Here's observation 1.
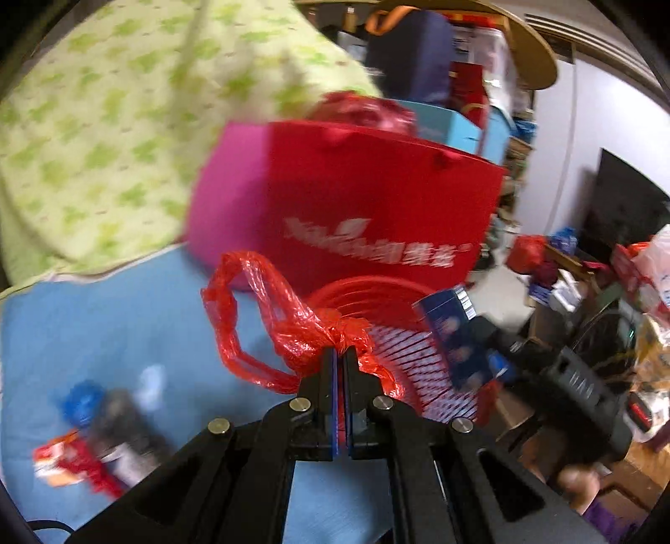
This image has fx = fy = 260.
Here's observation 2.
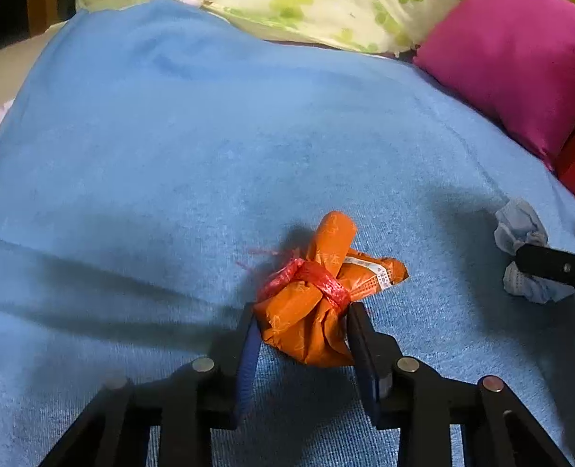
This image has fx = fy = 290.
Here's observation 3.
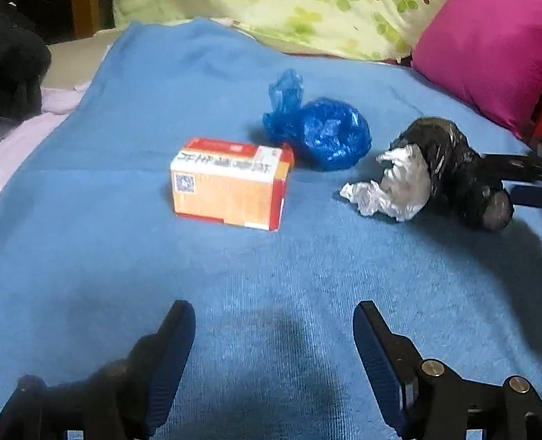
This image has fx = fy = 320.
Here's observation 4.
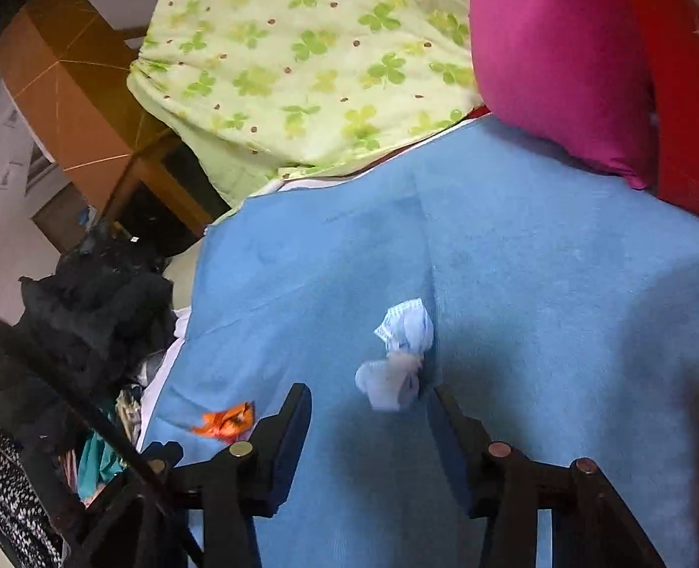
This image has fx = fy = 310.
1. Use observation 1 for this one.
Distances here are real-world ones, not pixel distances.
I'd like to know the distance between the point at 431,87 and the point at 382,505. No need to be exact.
They're about 899 mm apart.
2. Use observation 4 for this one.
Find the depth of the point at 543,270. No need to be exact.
The depth is 188 mm.
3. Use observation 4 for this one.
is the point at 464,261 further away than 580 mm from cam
No
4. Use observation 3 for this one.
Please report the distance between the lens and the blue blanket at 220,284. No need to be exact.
Approximately 194 mm.
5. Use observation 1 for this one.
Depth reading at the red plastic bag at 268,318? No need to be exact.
Its depth is about 135 mm.
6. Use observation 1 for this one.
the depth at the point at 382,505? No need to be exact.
209 mm from the camera.
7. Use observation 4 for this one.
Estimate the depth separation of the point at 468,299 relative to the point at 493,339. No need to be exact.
It's 34 mm deeper.
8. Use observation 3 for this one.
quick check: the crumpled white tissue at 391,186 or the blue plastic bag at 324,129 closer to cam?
The crumpled white tissue is closer.
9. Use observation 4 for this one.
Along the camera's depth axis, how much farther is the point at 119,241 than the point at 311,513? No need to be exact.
Around 670 mm deeper.
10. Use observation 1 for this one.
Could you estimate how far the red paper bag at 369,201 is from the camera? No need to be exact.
The depth is 298 mm.
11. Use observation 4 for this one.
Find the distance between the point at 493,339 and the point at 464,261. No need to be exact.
I get 83 mm.
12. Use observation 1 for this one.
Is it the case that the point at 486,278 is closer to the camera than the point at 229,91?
No
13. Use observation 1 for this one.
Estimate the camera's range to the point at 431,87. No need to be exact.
I'd say 525 mm.
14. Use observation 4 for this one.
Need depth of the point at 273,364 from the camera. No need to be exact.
The camera is 313 mm from the point at 273,364.
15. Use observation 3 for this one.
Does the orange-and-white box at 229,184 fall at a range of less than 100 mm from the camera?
No
